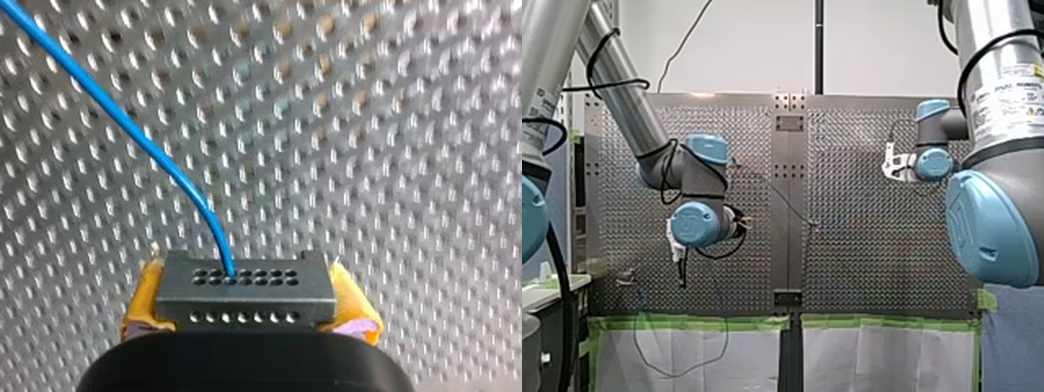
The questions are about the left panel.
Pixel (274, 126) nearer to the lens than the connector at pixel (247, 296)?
No

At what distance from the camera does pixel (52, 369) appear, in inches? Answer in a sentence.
Pixel (52, 369) is at a depth of 15.2 inches.

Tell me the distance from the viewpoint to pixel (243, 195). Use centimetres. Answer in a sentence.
From the lens, pixel (243, 195) is about 28.9 centimetres away.

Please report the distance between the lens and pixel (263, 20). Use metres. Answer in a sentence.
From where the picture was taken, pixel (263, 20) is about 0.231 metres away.

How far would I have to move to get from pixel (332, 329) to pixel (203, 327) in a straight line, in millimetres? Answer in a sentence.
The actual distance between pixel (332, 329) and pixel (203, 327) is close to 30 millimetres.

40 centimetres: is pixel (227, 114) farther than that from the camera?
No

